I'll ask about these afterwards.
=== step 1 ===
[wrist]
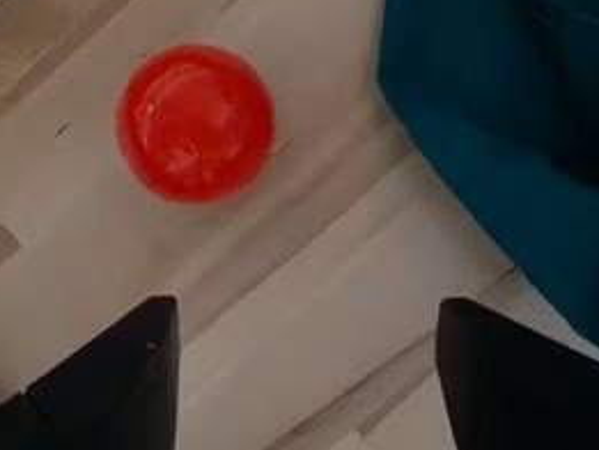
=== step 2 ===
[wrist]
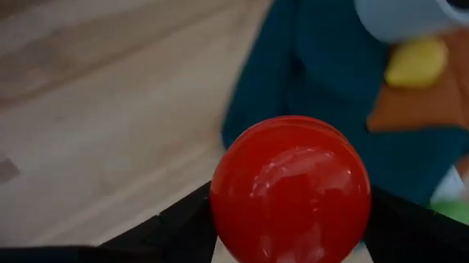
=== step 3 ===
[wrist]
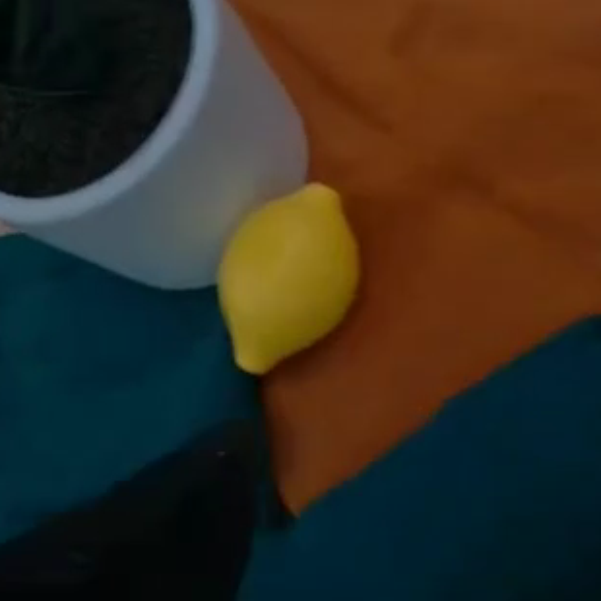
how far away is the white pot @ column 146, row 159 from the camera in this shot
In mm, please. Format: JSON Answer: {"answer_mm": 165}
